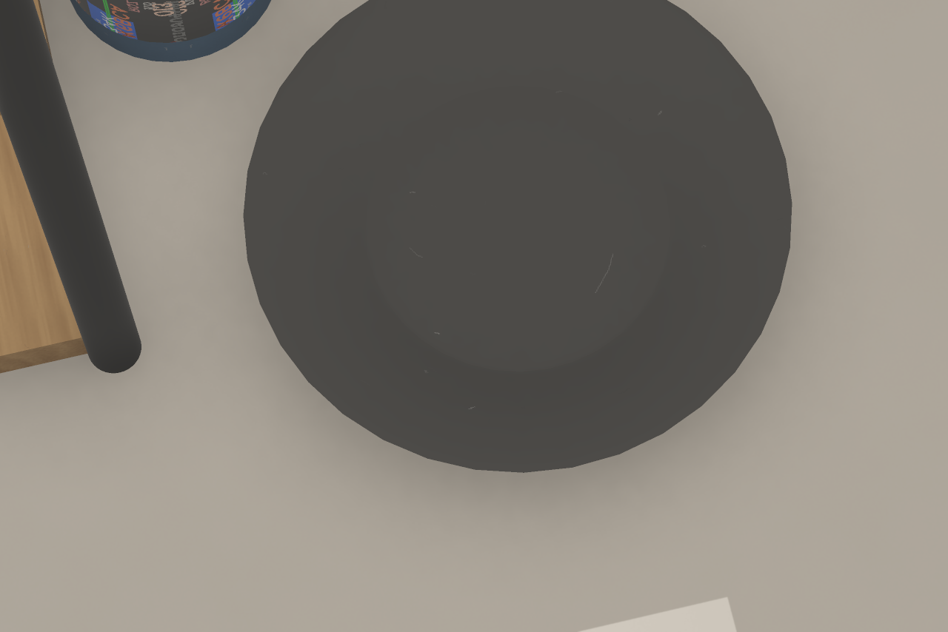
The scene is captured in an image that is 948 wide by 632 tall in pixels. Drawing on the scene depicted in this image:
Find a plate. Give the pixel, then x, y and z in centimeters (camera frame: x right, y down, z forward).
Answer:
(518, 224), at (1.3, -2.7, 110.3)

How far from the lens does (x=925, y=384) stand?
109.0 cm

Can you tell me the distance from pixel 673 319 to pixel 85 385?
0.564 feet

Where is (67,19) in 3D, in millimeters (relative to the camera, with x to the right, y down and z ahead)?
(-122, -89, 1130)

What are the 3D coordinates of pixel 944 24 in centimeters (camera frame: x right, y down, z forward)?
(14.1, -8.8, 112.6)

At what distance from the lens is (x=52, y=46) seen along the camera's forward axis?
1128 millimetres

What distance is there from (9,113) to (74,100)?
8.62 inches

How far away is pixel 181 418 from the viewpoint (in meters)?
1.09

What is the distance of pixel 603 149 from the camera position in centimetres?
111.0

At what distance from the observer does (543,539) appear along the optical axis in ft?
3.53

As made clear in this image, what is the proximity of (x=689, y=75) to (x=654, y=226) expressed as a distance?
0.151ft

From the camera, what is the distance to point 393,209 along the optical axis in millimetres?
1105

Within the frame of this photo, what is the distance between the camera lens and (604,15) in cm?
111.2

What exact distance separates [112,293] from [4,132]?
91 mm

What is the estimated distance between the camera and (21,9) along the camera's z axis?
85.0cm
